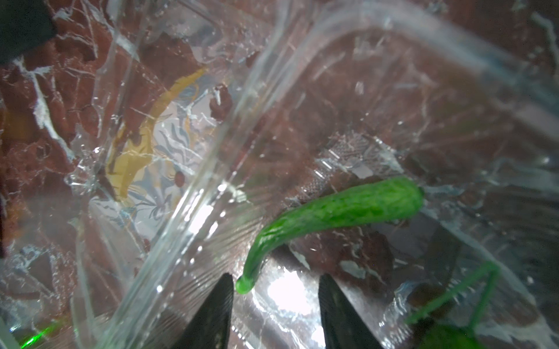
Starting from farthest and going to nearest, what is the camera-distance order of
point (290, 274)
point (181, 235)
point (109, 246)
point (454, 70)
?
point (109, 246), point (181, 235), point (290, 274), point (454, 70)

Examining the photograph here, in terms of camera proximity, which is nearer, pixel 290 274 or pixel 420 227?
pixel 420 227

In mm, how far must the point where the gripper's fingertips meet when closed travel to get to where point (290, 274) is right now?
20

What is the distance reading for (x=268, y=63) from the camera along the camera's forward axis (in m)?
0.107

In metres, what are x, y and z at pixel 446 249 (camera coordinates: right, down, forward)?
(0.078, 0.033, 0.088)

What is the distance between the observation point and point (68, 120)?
0.164 meters

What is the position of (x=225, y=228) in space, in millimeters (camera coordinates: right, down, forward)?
(-31, 34, 124)

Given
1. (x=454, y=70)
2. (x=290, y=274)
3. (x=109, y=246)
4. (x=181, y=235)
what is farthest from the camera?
(x=109, y=246)

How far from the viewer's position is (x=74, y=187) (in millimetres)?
169

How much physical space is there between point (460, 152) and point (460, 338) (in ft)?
0.239

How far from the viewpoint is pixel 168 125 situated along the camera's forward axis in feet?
0.432

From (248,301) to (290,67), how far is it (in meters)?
0.131

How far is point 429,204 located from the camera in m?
0.089

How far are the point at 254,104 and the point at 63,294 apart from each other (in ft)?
0.822

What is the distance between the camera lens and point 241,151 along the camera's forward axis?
0.381 feet

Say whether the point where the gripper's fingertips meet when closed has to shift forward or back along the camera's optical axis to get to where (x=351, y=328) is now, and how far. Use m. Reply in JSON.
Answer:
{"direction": "back", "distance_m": 0.032}

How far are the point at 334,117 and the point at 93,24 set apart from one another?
189 millimetres

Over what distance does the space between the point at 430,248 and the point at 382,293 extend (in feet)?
0.101

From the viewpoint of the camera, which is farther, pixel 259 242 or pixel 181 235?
pixel 181 235

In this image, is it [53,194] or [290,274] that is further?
[53,194]

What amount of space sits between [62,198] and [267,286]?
19.9 centimetres

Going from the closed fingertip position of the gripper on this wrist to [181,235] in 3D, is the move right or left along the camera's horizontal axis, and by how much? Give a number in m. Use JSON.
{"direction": "left", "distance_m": 0.065}

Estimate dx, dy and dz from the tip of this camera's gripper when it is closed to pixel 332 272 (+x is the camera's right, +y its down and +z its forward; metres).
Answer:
(0.031, 0.000, 0.010)

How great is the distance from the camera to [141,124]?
0.139 m

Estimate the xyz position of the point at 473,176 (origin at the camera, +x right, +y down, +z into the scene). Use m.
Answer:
(0.085, 0.002, 0.083)

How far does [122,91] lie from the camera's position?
5.60 inches

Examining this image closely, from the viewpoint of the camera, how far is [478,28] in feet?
0.259
